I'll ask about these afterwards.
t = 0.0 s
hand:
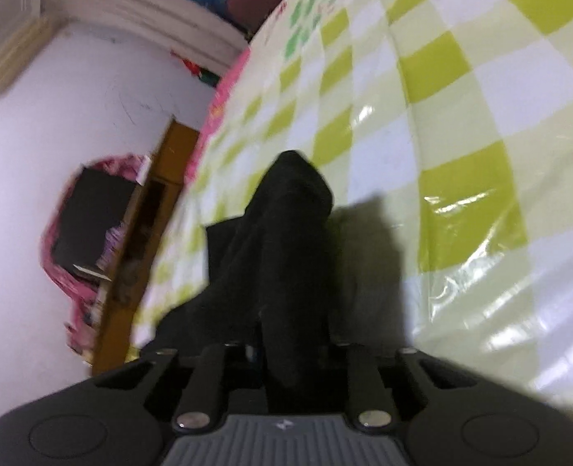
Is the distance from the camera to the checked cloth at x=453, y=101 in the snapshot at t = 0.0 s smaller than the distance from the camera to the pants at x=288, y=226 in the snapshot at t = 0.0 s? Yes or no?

no

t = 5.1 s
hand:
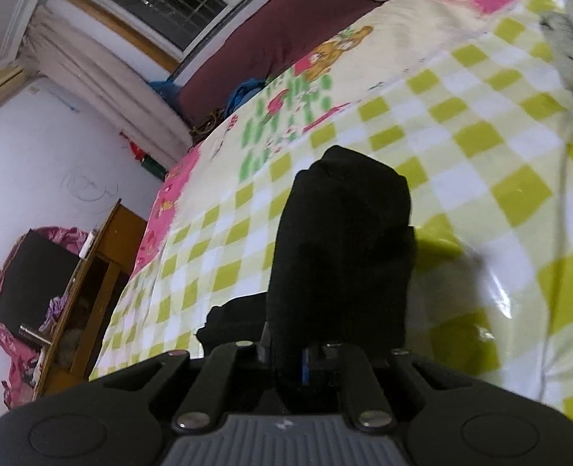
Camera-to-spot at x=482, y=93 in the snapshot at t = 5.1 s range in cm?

35.7 centimeters

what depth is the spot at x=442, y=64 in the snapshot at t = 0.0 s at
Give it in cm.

16.0 centimeters

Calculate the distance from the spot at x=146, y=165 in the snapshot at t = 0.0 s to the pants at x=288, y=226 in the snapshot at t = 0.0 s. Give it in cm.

175.9 centimeters

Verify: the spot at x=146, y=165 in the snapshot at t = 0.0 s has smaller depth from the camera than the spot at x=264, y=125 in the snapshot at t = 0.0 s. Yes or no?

no

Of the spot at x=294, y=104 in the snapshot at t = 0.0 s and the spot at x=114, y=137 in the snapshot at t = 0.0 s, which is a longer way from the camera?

the spot at x=114, y=137 in the snapshot at t = 0.0 s

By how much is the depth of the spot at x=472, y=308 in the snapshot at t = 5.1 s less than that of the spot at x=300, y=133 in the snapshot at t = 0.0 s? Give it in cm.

9.7 centimeters

